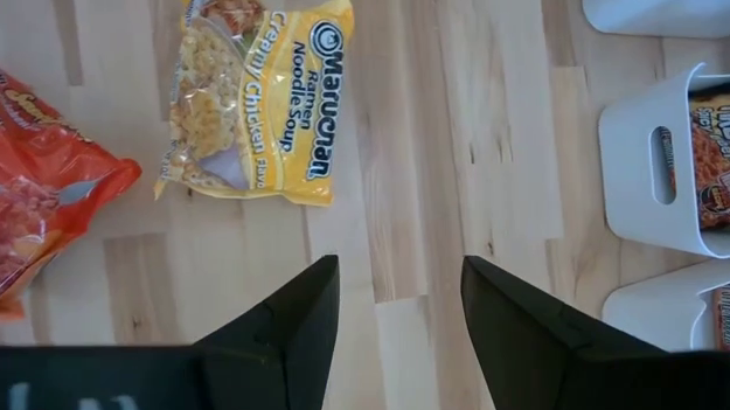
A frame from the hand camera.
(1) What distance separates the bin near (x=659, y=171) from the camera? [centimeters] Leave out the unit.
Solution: 29
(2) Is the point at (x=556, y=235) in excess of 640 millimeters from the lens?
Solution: No
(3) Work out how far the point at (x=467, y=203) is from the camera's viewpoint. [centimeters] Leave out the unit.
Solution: 30
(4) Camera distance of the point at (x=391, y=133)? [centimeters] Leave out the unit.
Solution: 29
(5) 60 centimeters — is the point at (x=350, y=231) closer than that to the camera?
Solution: Yes
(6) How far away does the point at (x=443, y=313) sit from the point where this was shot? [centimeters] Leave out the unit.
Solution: 30
